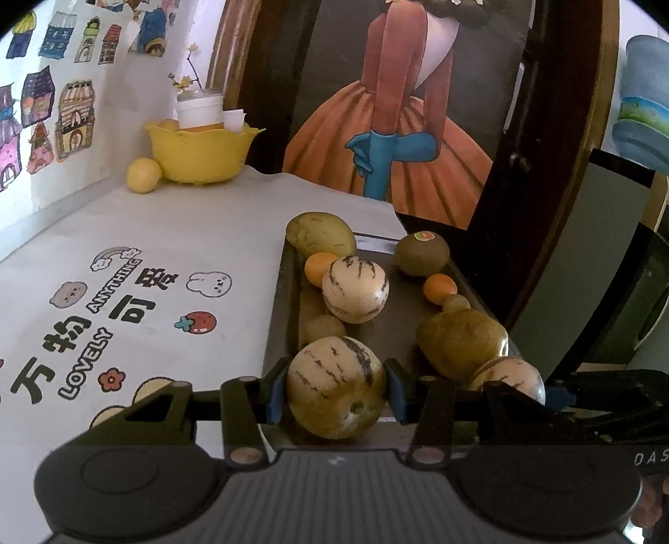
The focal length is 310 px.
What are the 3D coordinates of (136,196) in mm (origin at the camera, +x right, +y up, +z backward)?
(-305, 143, -384)

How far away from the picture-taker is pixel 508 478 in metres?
0.04

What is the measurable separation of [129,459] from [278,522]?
0.04 meters

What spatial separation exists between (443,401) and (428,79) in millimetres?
872

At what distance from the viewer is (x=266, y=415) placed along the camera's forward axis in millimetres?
100

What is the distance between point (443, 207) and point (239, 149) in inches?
25.51

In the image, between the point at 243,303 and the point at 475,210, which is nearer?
the point at 243,303

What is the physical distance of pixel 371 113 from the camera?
0.73m

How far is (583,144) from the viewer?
547 mm

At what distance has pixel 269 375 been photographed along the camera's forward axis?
0.399 feet

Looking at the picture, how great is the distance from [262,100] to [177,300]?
2.304 feet

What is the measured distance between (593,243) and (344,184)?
0.69 m

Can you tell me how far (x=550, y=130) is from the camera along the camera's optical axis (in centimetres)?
65.8

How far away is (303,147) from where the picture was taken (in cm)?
78.2

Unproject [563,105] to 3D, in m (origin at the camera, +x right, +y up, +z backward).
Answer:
(0.645, 0.529, -0.589)

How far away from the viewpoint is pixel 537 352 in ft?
2.32

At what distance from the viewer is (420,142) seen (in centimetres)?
77.6

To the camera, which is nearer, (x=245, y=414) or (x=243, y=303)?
(x=245, y=414)

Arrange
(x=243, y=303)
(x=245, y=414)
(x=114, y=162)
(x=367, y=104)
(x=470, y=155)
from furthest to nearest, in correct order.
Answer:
(x=470, y=155) > (x=367, y=104) > (x=114, y=162) > (x=243, y=303) > (x=245, y=414)

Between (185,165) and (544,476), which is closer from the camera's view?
(544,476)

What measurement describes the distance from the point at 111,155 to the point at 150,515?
510mm

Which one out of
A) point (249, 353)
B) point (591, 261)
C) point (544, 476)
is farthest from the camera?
point (591, 261)

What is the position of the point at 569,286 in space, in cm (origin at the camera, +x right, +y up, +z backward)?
(58.1, 1.1, -61.7)
